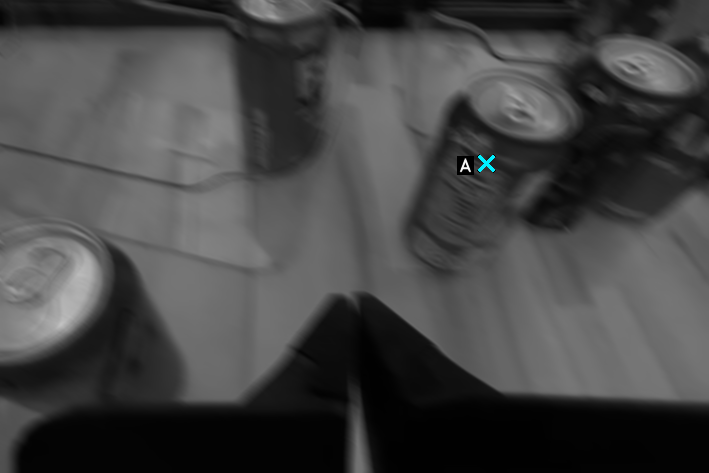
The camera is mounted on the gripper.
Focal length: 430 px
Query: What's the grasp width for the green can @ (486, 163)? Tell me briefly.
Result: 0.064 metres or so.
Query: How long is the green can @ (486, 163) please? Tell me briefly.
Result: Roughly 0.129 metres.
